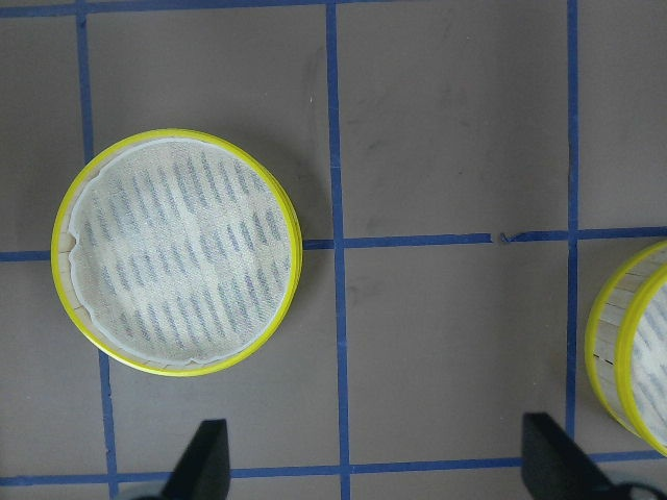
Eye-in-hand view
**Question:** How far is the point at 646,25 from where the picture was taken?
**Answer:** 0.474 meters

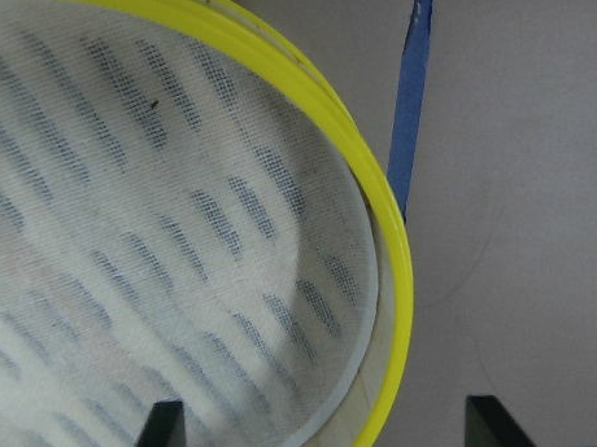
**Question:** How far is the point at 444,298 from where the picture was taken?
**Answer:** 0.270 meters

